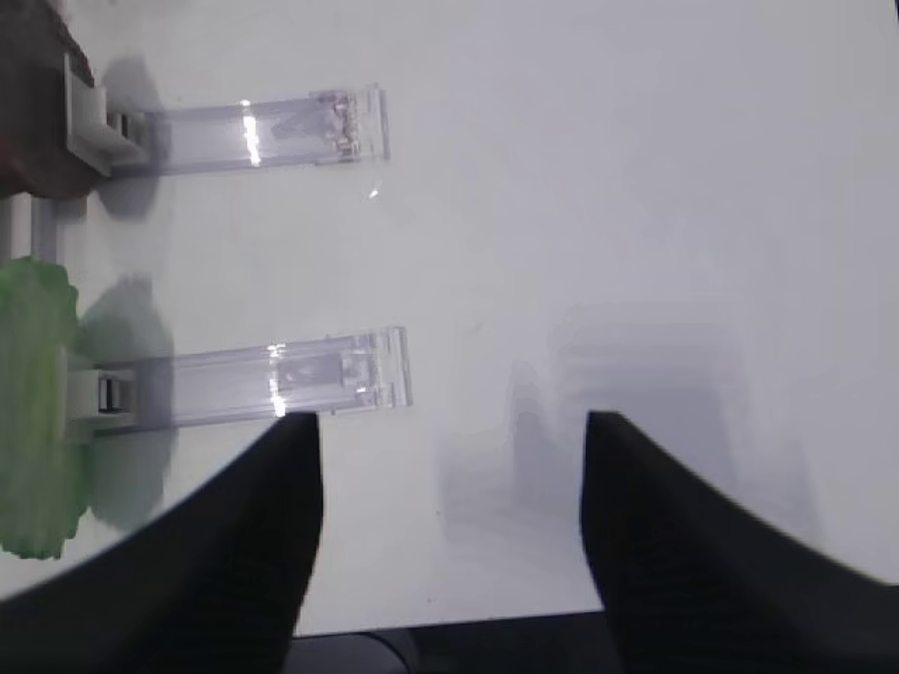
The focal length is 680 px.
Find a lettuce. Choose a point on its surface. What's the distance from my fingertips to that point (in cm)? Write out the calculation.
Where the fingertips would meet: at (450, 455), depth ≈ 12.2 cm
Lettuce: at (31, 407), depth ≈ 25.6 cm
Forward = object depth - fingertip depth = 25.6 - 12.2 = 13.4 cm
Right of the fingertips ≈ -15.6 cm
Down from the fingertips ≈ 0.9 cm
Straight-line distance = √(forward² + right² + down²) = √(13.4² + (-15.6)² + 0.9²) = 20.6 cm
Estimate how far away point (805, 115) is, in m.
0.349
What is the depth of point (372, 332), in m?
0.333
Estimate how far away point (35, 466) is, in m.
0.258
